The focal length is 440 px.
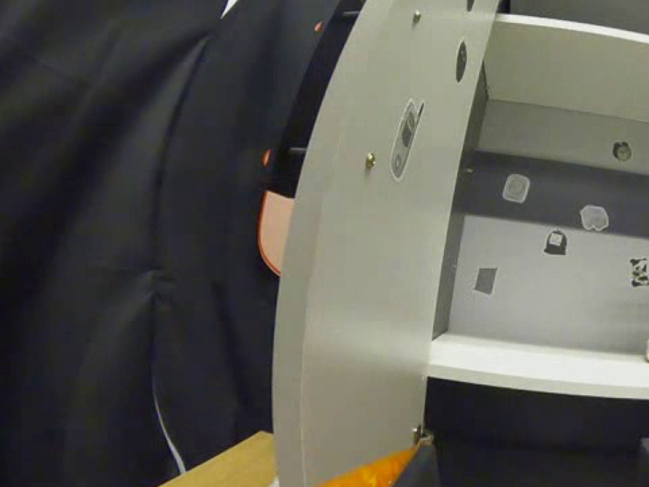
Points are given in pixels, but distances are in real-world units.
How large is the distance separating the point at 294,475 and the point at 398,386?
0.487 ft

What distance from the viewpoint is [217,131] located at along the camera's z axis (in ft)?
3.173

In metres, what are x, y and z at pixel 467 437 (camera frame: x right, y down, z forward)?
(0.189, 0.338, 0.575)

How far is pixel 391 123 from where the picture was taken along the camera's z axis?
0.216 m

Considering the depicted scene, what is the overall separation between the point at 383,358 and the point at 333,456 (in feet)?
0.280

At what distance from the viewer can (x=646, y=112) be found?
0.479 meters

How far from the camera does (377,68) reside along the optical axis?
183mm

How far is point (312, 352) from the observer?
0.553 feet

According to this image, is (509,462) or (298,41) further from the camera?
(298,41)

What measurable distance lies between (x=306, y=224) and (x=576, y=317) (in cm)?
52.5

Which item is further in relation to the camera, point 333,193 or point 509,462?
point 509,462

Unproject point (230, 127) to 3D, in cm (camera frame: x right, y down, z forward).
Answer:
(-24.2, -29.0, 97.2)

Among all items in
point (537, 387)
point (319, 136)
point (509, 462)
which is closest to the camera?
point (319, 136)

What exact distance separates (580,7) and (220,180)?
804 mm

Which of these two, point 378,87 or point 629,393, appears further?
point 629,393

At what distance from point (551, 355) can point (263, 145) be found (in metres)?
0.787

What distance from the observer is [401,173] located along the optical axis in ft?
0.805

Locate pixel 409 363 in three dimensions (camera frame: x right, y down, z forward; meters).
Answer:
(0.060, 0.104, 0.318)

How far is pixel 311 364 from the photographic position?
168 millimetres

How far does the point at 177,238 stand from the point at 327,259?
823mm

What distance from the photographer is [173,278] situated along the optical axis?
91.2 centimetres

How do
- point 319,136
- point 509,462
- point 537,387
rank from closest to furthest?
point 319,136
point 537,387
point 509,462

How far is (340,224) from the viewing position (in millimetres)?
181
